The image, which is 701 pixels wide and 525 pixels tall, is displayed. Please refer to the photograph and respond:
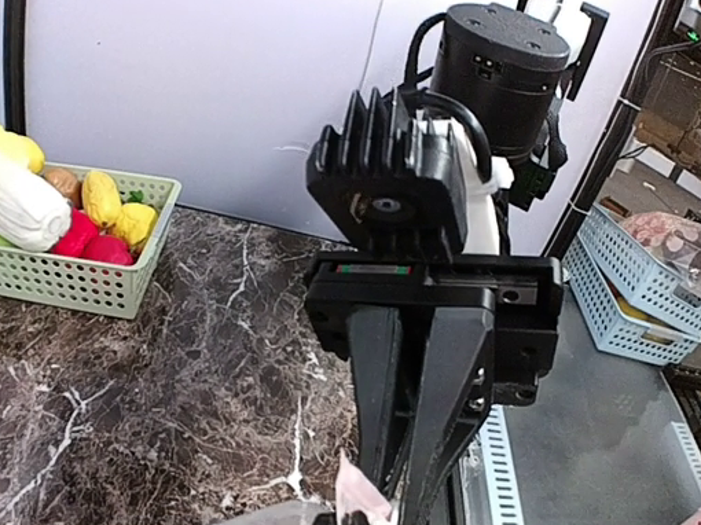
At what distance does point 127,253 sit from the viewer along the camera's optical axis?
48.1 centimetres

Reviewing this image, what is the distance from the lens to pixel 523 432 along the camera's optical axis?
0.52 metres

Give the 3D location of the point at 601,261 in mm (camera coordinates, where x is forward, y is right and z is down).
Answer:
(739, 434, -4)

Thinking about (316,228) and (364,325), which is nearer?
(364,325)

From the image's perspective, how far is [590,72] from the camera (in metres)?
0.64

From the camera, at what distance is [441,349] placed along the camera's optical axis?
0.15 meters

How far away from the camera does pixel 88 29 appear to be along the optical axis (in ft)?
2.05

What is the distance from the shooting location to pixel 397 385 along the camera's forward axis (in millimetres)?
158

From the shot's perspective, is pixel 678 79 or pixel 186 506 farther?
pixel 678 79

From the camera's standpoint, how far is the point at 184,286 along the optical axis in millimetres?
569

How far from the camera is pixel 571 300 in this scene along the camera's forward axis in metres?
0.80

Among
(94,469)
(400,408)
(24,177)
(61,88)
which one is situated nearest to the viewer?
(400,408)

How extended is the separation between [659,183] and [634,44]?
0.767ft

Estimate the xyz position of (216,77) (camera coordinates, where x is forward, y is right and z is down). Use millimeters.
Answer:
(673, -205, -288)

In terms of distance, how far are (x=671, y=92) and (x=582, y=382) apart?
1.583 ft

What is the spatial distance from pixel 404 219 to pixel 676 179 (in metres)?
0.77

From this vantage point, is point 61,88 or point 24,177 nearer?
point 24,177

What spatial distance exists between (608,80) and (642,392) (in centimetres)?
49.8

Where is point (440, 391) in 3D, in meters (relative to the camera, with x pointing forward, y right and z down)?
(0.146, 0.029, 0.041)

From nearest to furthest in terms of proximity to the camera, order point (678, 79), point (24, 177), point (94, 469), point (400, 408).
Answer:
point (400, 408) → point (94, 469) → point (24, 177) → point (678, 79)

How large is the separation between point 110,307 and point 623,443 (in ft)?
2.22

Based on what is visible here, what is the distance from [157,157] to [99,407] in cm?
48.7

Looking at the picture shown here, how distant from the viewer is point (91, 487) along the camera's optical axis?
1.084 ft
